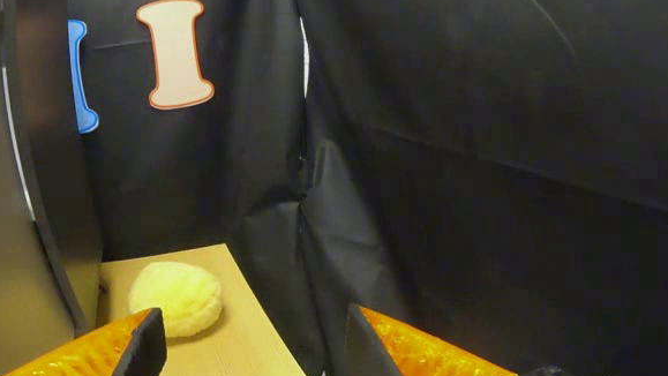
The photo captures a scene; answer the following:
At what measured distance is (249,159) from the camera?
100.3 cm

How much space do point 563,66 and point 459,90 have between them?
0.588ft

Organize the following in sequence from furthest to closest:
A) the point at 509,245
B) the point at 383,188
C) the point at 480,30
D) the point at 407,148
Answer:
1. the point at 383,188
2. the point at 407,148
3. the point at 509,245
4. the point at 480,30

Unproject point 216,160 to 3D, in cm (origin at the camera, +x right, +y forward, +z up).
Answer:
(-31.8, 97.2, 8.2)

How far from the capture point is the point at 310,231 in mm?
1026

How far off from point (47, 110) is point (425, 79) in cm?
56.8

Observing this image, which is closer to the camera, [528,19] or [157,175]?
[528,19]

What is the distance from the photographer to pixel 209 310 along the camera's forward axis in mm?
583

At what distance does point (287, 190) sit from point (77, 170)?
0.602 metres

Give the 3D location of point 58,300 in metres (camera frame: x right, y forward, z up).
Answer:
(-0.323, 0.344, -0.168)

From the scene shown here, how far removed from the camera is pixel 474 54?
0.467 m

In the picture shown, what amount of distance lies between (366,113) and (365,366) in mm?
678

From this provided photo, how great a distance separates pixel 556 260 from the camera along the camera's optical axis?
0.452 metres

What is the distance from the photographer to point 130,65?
766mm

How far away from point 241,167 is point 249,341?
58.6cm

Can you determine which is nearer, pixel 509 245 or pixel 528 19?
pixel 528 19

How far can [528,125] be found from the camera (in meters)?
0.435

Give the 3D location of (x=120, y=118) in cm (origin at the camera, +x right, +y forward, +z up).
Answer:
(-51.7, 78.8, 19.1)

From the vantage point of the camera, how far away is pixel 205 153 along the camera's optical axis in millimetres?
948

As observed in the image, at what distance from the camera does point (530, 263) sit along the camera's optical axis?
0.493 metres

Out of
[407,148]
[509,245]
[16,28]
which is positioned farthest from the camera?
[407,148]

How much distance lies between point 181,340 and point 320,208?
0.551 meters

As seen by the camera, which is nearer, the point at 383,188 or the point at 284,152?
the point at 383,188
